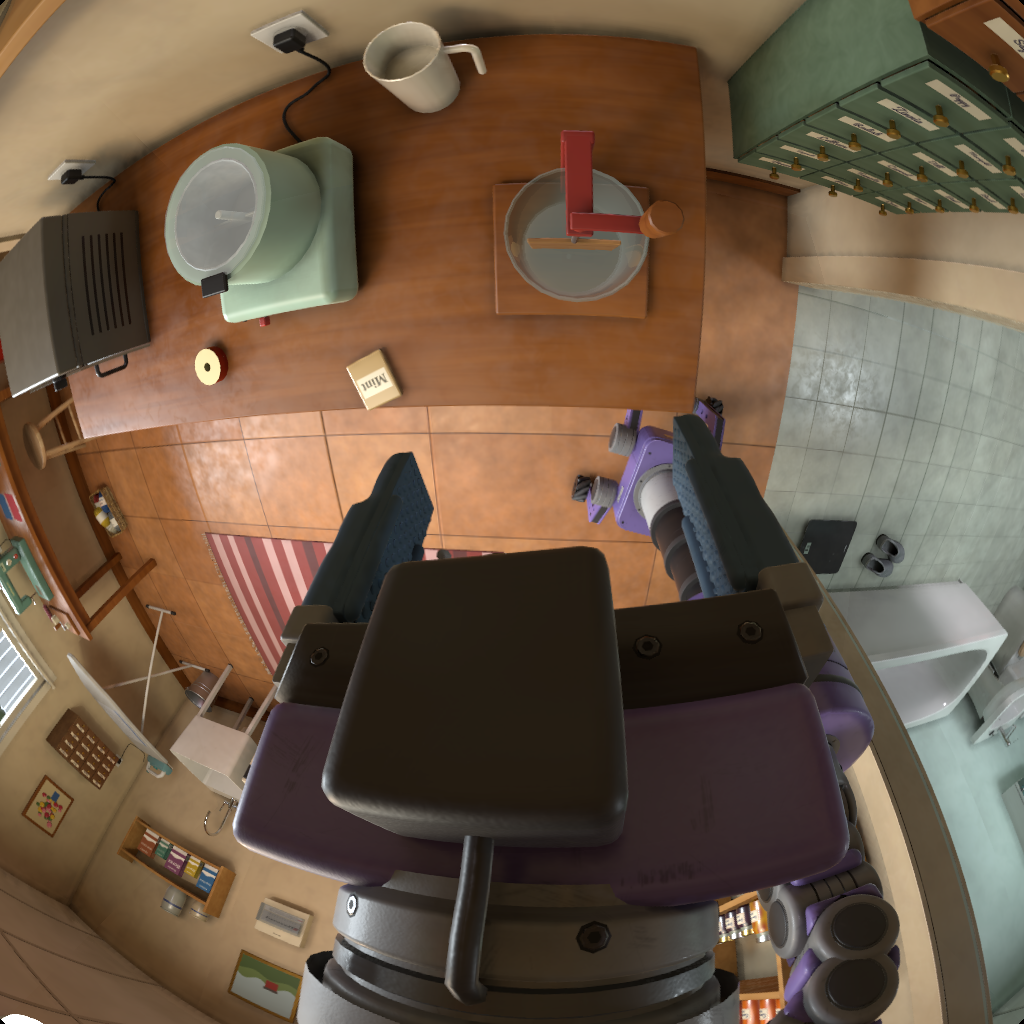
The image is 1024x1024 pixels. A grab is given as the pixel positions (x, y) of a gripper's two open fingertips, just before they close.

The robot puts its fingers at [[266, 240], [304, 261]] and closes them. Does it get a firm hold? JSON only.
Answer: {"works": false, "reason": "finger_hits_object"}

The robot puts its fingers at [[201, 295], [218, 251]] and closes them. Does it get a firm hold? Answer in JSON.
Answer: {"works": true}

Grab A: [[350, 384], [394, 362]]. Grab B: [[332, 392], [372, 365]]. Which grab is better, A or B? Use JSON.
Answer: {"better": "A", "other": "finger_hits_object"}

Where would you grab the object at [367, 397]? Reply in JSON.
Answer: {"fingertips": [[357, 397], [395, 365]]}

